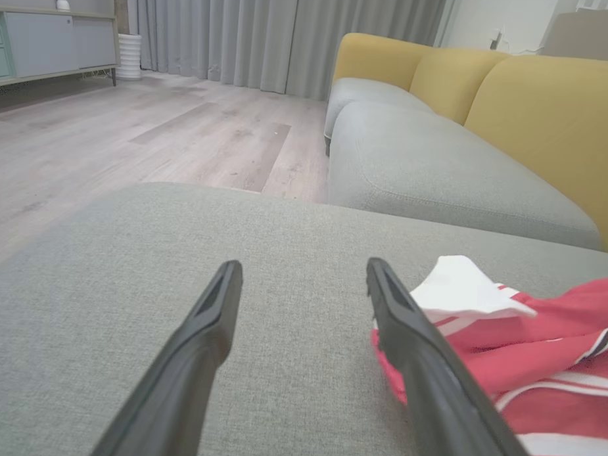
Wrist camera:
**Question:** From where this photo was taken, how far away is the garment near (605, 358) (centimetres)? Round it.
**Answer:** around 21 cm

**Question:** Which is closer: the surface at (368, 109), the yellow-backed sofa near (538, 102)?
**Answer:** the yellow-backed sofa near (538, 102)

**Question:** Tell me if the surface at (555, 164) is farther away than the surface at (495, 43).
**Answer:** no

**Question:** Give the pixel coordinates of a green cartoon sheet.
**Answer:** not found

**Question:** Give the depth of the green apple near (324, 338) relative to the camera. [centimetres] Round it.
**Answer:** not found

